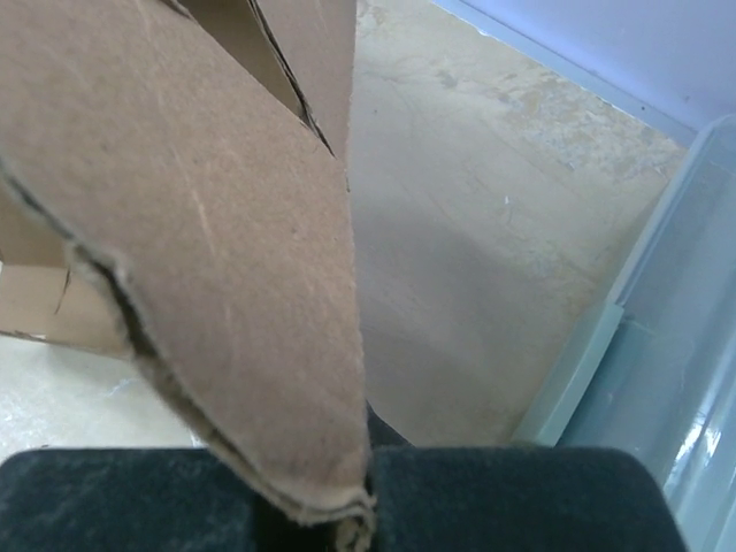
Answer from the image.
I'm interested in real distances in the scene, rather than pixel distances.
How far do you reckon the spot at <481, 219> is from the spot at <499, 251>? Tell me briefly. I get 3.3 centimetres.
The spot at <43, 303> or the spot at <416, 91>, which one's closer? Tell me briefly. the spot at <43, 303>
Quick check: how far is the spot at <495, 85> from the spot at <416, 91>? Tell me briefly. ~7.5 centimetres
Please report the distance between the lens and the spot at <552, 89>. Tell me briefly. I'd say 48.2 centimetres.
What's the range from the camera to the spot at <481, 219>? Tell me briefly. 43.7 centimetres or so.
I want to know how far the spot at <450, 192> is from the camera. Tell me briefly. The spot at <450, 192> sits about 44.5 centimetres away.
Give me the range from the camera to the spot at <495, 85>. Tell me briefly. Close to 48.3 centimetres.
